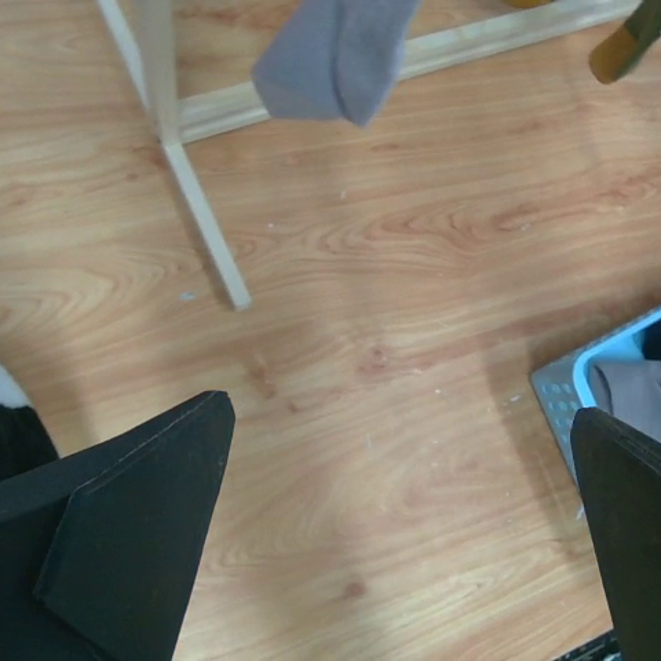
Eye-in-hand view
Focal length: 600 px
1. fingertips to the grey sock at (360, 47), forward component along the approach axis only? (in metres) Roughly is fine.
About 0.19 metres, forward only.
2. Would you need to slide right to line up with the grey sock at (360, 47)? (yes/no)
No
